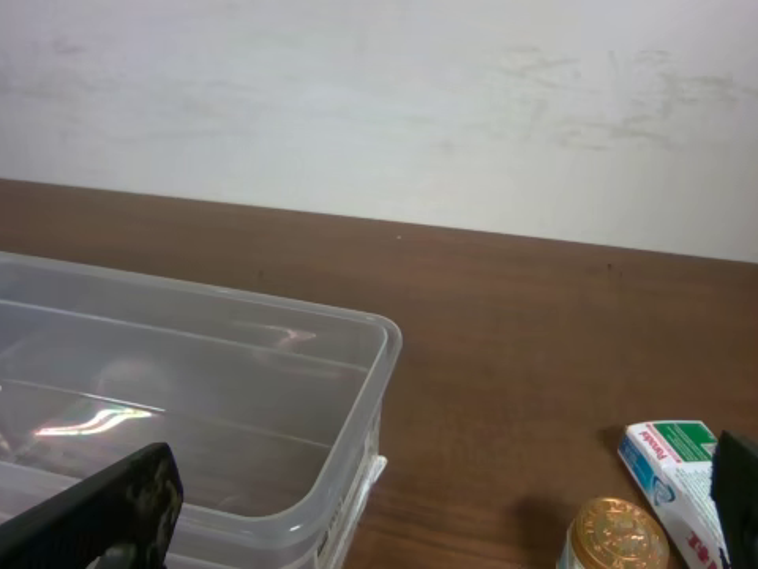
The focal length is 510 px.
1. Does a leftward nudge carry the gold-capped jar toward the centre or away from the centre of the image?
toward the centre
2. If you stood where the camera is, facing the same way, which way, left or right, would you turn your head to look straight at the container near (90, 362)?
left
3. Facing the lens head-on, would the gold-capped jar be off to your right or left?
left
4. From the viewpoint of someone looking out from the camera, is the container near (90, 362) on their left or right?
left
